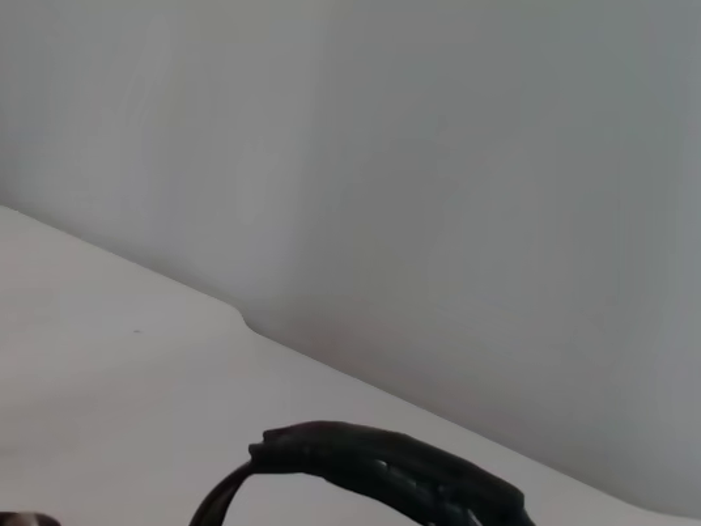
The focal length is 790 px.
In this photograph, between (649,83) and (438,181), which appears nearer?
(649,83)

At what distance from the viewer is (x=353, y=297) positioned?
1.954 ft

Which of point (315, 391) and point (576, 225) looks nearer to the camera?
point (576, 225)

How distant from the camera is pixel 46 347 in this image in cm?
56.0

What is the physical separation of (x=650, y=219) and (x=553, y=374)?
0.12m

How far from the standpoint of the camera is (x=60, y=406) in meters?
0.48

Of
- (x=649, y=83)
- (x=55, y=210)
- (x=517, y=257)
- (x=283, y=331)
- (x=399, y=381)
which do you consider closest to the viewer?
(x=649, y=83)

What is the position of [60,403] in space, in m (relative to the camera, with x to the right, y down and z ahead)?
(-0.176, 0.086, 0.487)

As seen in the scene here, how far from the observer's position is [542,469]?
0.47 meters

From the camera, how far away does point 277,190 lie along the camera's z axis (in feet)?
2.06

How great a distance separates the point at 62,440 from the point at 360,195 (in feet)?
0.85

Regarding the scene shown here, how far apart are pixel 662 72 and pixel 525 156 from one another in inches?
3.63

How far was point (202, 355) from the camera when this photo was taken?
57.4 centimetres

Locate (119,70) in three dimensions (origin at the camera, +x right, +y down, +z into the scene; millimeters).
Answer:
(-210, -176, 733)

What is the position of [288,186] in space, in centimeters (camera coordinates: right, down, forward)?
(-4.8, -6.0, 61.9)

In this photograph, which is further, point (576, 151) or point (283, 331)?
point (283, 331)

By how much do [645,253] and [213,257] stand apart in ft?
1.23

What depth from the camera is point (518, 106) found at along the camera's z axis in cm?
48.2

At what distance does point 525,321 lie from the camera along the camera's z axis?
50.6cm

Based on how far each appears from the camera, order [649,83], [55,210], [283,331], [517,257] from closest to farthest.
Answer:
[649,83], [517,257], [283,331], [55,210]

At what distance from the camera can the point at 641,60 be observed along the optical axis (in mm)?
431

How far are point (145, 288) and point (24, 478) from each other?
0.29 metres

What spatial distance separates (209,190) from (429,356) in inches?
9.82
